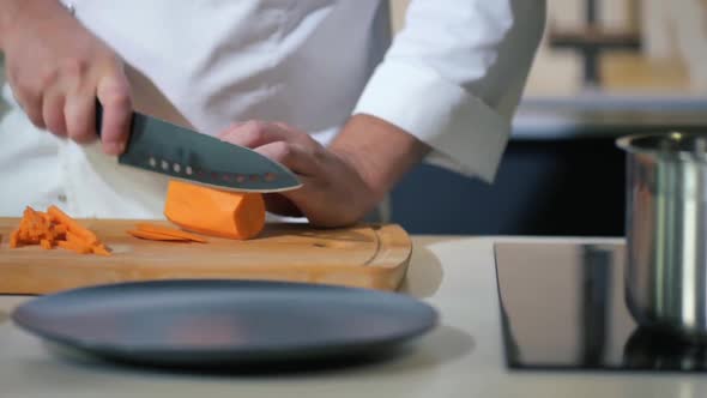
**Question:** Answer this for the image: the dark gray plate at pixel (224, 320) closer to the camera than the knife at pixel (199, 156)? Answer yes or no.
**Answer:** yes

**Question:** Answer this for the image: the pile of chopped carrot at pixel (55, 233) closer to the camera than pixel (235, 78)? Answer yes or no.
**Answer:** yes

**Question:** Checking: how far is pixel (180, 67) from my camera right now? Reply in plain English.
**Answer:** Roughly 5.1 ft from the viewpoint.

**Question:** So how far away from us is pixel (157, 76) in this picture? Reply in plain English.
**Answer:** Roughly 5.1 ft.

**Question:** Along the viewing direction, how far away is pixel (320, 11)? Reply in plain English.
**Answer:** Its depth is about 5.3 ft.

